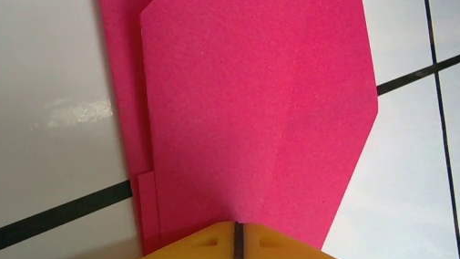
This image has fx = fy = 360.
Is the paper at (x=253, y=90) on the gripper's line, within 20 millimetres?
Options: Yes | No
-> No
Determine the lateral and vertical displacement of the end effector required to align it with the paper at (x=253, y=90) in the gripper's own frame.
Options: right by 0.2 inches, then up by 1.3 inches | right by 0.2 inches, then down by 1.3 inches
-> right by 0.2 inches, then up by 1.3 inches
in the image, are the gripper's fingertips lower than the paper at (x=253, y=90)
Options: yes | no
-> yes
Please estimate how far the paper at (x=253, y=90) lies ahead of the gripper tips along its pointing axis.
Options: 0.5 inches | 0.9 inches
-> 0.9 inches
